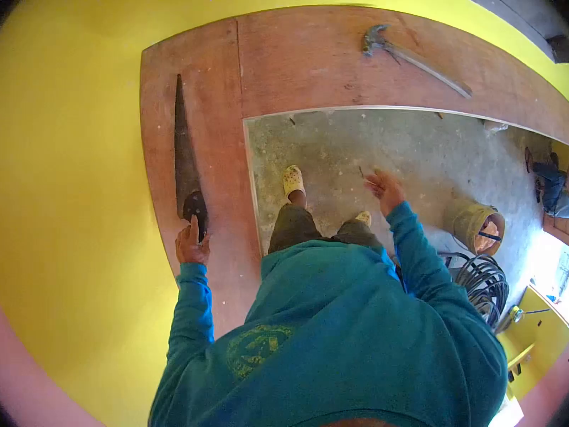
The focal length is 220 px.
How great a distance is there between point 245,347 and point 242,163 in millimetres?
412

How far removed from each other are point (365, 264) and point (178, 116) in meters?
0.554

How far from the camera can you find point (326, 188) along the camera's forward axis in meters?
1.246

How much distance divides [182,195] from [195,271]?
0.203m

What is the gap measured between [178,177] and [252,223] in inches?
9.12

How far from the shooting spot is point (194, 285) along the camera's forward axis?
1.512 ft

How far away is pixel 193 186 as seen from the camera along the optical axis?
0.524 metres

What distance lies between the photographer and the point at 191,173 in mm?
520

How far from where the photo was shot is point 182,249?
1.609 ft

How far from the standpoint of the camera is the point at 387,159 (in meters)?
1.153

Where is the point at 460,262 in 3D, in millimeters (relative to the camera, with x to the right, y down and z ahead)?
(1279, 348, 1178)

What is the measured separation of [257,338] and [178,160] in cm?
47.0

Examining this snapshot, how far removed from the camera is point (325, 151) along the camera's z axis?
1.203 meters

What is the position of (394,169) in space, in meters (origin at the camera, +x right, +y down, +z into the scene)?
(0.650, -0.256, 1.162)

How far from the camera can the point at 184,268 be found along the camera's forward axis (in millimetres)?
471

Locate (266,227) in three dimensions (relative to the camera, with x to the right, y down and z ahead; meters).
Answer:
(-0.110, 0.088, 1.334)

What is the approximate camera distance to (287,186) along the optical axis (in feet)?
4.005
